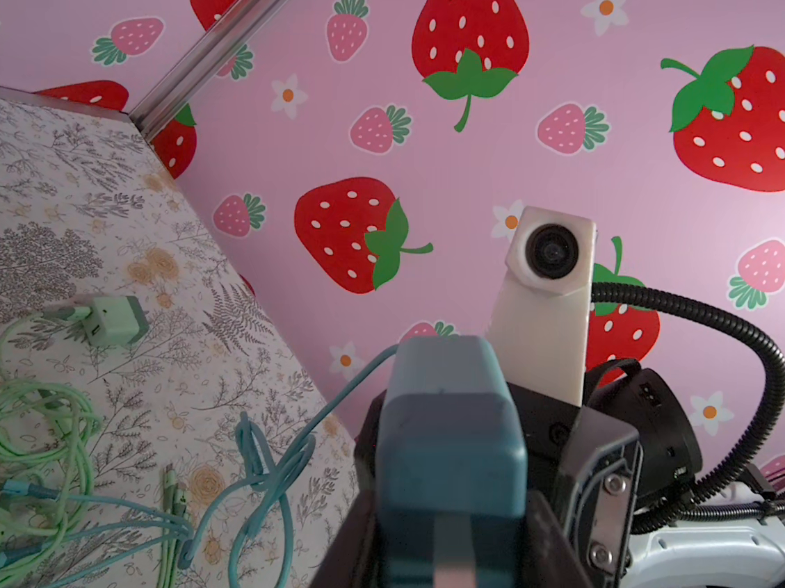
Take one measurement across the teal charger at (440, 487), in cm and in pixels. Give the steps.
Physical size ~ 2.7 cm
Endpoints: (376, 488), (526, 487)
Size in pixels = sqrt((526 - 376)**2 + (488 - 487)**2) = 150 px
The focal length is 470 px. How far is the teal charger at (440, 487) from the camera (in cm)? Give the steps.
Depth = focal length * physical size / size in pixels = 470 * 2.7 / 150 = 8.5 cm
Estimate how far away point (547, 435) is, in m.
0.180
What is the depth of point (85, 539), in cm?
35.1
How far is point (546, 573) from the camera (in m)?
0.072
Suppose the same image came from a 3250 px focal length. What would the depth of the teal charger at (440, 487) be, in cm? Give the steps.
Depth = focal length * physical size / size in pixels = 3250 * 2.7 / 150 = 58.5 cm
